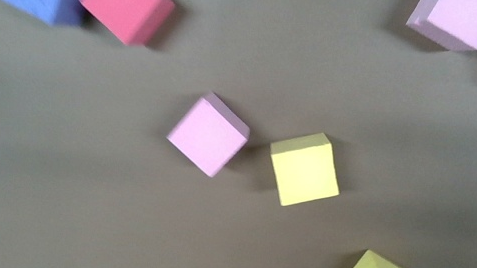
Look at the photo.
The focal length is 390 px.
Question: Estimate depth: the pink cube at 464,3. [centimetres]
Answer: About 35.5 cm.

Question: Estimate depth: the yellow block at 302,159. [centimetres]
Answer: About 41.0 cm.

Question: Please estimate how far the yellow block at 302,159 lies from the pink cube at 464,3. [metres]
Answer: Around 0.208 m.

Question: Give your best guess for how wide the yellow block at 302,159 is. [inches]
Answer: It measures about 2.4 in.

